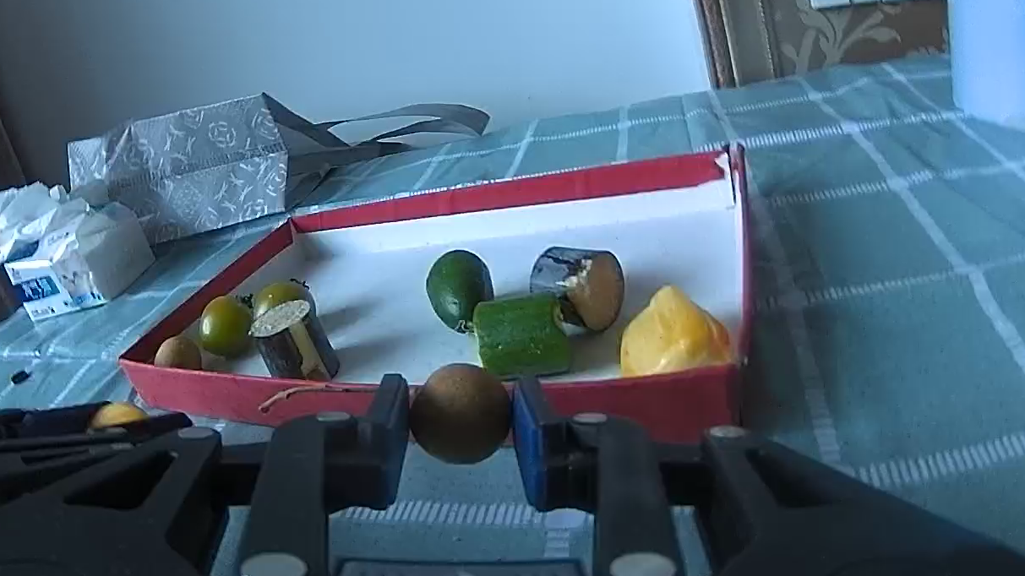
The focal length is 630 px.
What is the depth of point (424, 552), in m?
0.186
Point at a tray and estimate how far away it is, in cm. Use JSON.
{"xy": [675, 214], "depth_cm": 34.0}
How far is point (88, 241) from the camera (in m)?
0.502
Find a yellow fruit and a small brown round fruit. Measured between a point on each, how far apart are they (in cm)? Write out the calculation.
Yellow fruit: at (671, 337), depth ≈ 20.5 cm
Small brown round fruit: at (460, 409), depth ≈ 12.3 cm
Gap across the image ≈ 7.2 cm
Depth gap = 20.5 - 12.3 = 8.2 cm
Total distance = sqrt(gap across the image^2 + depth gap^2) = sqrt(7.2^2 + 8.2^2) = 10.9 cm
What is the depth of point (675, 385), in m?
0.177
